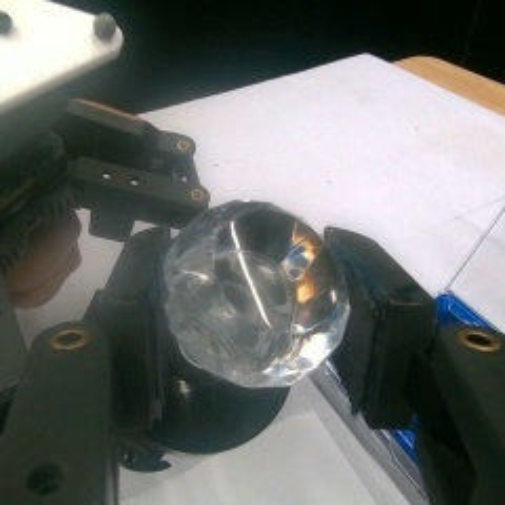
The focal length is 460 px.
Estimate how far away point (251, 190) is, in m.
0.359
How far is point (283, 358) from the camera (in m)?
0.082
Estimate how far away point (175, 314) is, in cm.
8.6
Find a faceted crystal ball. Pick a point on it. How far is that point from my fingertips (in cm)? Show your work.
Where the fingertips would meet: at (245, 287), depth ~ 11.2 cm
Faceted crystal ball: at (243, 341), depth ~ 8.3 cm
Ahead = object depth - fingertip depth = 8.3 - 11.2 = -2.9 cm
Right of the fingertips ~ -0.3 cm
Down from the fingertips ~ 0.8 cm
Distance = sqrt(ahead**2 + right**2 + down**2) = sqrt((-2.9)**2 + (-0.3)**2 + 0.8**2) = 3.0 cm
